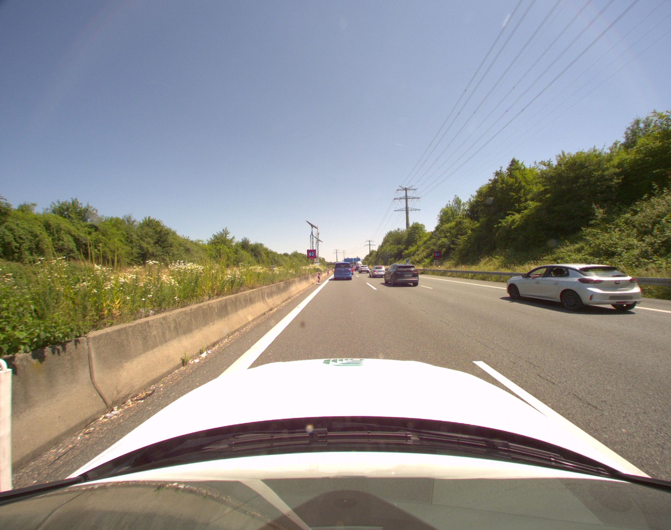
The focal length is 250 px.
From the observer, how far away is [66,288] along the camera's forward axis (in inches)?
116

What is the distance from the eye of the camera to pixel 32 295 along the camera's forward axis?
8.16ft

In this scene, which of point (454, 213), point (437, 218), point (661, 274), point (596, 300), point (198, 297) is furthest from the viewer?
point (437, 218)

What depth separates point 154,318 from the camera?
11.9 ft

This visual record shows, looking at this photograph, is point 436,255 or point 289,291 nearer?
point 289,291

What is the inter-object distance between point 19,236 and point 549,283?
1399 inches

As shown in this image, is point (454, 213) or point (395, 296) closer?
point (395, 296)

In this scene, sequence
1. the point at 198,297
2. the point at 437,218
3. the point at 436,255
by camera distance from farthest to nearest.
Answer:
the point at 437,218, the point at 436,255, the point at 198,297

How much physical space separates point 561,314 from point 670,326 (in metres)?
1.91

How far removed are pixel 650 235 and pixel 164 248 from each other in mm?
52786

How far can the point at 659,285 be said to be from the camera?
34.7 feet

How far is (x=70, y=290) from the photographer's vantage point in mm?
3185

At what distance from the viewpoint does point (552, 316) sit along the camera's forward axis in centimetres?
699

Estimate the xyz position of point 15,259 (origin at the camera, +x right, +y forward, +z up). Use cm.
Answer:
(-2643, 2042, 29)

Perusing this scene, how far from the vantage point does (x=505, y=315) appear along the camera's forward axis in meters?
7.23

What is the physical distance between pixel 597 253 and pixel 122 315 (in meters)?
24.0

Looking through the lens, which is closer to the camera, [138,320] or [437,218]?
[138,320]

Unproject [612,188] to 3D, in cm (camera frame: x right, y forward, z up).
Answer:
(2374, 2189, 648)

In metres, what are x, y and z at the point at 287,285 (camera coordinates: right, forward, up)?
(-2.58, 12.32, -1.05)

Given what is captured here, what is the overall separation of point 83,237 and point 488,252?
151 feet

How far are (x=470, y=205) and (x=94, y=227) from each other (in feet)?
172

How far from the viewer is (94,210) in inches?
1211

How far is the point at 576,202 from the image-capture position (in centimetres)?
2157
